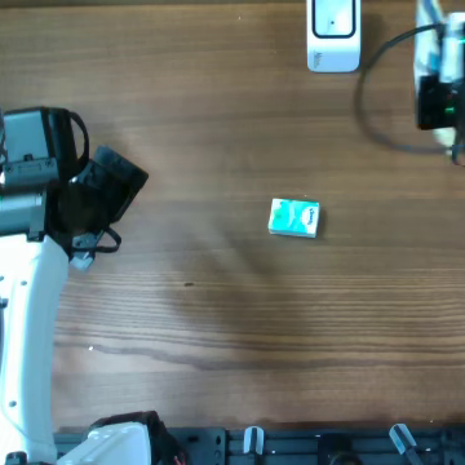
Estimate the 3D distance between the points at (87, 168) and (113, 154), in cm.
3.8
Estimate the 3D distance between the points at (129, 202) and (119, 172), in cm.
3.8
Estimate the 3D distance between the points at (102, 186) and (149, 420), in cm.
27.8
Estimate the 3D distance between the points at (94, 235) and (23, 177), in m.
0.141
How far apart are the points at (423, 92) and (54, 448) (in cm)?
53.5
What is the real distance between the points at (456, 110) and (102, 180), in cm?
40.7
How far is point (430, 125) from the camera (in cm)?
72.5
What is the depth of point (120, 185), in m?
0.667
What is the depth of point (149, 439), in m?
0.682
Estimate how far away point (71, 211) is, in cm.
51.9
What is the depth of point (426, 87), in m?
0.704
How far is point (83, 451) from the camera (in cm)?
56.9
